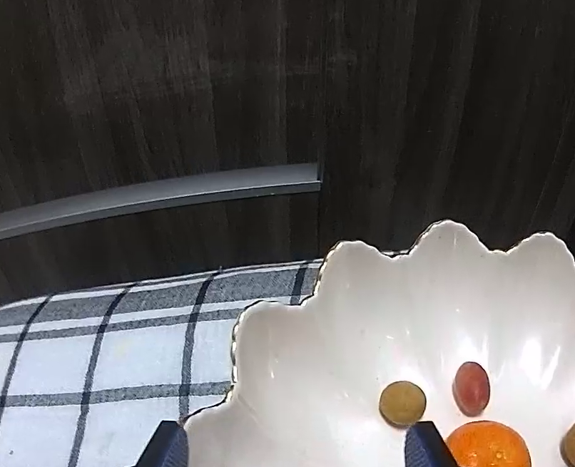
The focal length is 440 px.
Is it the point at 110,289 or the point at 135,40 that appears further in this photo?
the point at 135,40

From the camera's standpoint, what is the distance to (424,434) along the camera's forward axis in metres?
0.095

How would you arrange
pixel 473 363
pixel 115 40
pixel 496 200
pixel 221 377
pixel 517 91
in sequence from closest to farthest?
pixel 473 363
pixel 221 377
pixel 115 40
pixel 517 91
pixel 496 200

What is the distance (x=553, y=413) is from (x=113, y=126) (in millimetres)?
486

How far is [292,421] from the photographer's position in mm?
185

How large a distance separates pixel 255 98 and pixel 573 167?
1.573 feet

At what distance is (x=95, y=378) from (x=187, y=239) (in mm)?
338

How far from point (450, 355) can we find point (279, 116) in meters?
0.345

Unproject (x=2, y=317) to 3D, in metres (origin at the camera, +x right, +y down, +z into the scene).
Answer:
(-0.215, 0.053, 0.276)

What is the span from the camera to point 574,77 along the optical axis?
0.489 m

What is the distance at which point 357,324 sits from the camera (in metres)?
0.217

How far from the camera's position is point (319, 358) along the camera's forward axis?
0.667ft

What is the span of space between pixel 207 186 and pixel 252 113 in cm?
10.5

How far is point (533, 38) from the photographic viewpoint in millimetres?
450

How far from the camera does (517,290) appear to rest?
0.739 ft

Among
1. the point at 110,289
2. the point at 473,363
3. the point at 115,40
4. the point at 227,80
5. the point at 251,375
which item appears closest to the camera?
the point at 251,375

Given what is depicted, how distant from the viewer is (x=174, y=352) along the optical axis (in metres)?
0.248

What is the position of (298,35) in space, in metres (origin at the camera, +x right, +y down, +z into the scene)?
(0.011, -0.212, 0.431)

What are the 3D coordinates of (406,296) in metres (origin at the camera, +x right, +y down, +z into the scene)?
(0.063, 0.033, 0.226)

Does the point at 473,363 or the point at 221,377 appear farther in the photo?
the point at 221,377

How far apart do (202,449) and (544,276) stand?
8.03 inches

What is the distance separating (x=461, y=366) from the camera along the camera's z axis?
215mm

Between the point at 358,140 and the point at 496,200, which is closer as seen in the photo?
the point at 358,140
